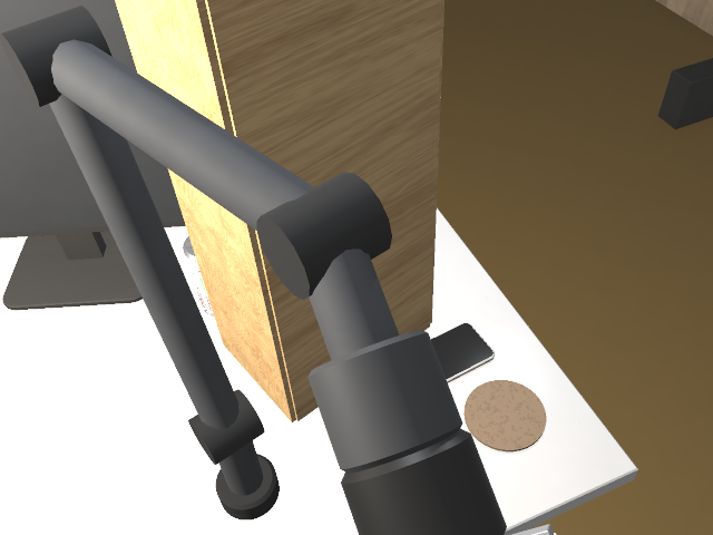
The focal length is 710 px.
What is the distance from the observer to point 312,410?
89.8 centimetres

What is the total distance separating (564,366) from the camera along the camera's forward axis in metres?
1.958

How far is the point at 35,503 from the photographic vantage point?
0.833m

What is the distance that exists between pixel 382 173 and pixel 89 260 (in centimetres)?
58.3

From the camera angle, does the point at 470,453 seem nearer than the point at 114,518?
Yes

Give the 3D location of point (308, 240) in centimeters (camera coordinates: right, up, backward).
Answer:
(-2.6, 1.4, -37.2)

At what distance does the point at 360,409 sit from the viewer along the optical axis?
35.4 cm

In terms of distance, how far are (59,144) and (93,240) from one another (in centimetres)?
18.6

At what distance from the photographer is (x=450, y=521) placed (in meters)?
0.341

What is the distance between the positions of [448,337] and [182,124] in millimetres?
605

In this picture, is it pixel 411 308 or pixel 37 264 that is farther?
pixel 37 264

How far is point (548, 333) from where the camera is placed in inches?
80.20

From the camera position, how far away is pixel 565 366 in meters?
1.958

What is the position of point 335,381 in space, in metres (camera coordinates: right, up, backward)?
(-0.011, -0.058, -0.361)

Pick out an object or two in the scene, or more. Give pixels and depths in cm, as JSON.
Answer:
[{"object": "coaster", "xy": [505, 416], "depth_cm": 87.4}]

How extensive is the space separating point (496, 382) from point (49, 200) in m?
0.665

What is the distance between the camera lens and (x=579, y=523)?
1655 mm

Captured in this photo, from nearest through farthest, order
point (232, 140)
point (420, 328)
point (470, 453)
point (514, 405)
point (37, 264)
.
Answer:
point (470, 453) → point (232, 140) → point (514, 405) → point (420, 328) → point (37, 264)
